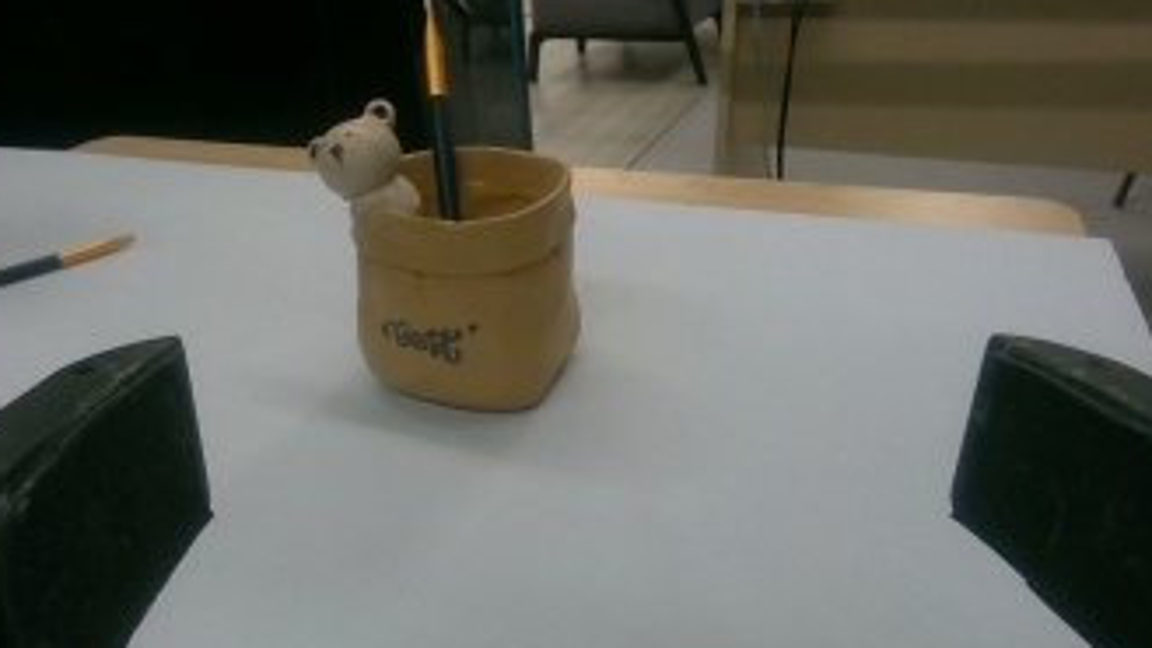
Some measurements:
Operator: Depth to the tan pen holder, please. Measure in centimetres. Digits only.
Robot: 25.0
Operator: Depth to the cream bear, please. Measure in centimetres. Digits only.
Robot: 24.3
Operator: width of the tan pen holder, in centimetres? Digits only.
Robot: 7.6
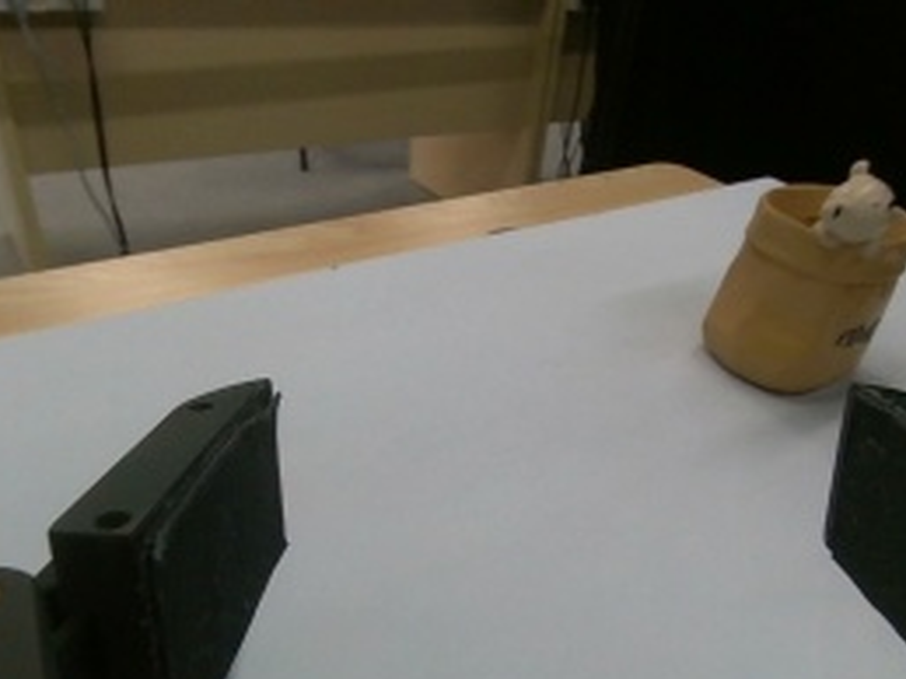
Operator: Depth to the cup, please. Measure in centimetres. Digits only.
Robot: 33.6
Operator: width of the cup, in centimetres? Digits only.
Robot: 7.1
